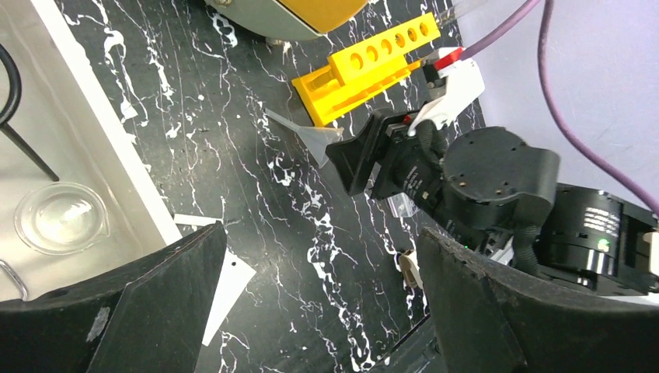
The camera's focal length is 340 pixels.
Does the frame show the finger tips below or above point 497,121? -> Below
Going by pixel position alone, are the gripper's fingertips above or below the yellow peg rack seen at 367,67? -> Below
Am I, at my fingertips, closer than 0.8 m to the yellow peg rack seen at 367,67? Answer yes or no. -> Yes
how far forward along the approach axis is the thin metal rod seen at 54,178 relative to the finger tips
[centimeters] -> Approximately 12.1 cm
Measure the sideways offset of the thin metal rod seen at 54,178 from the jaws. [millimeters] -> Left by 246 mm
